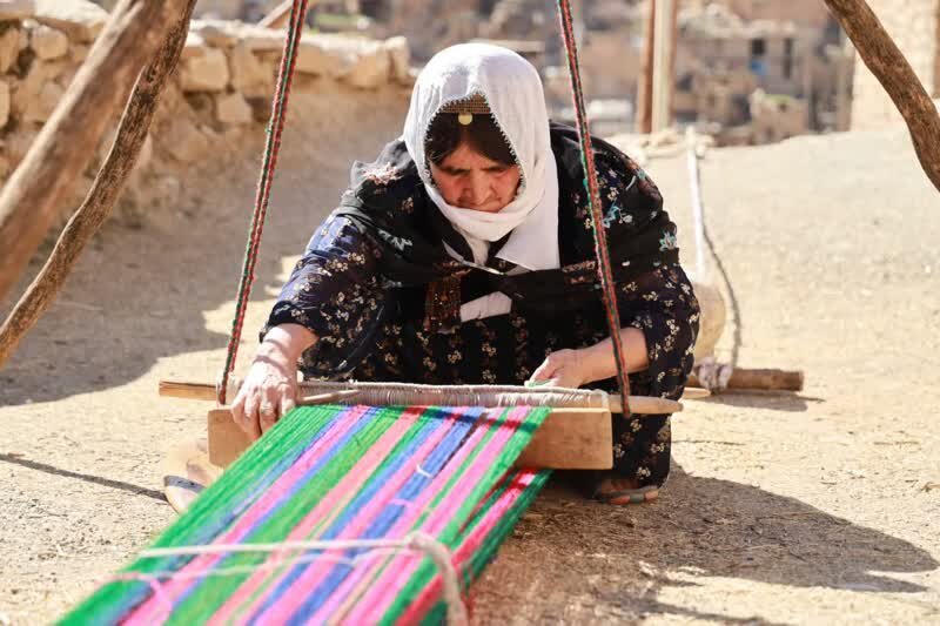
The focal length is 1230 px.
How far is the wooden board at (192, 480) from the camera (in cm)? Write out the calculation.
Edges: (207, 447), (163, 492)
Real span ≈ 16.5 cm
Apparent span = √((207 − 163)² + (492 − 447)²) = 63 px
Depth = focal length × real span / apparent span = 1230 × 16.5 / 63 = 322.1 cm
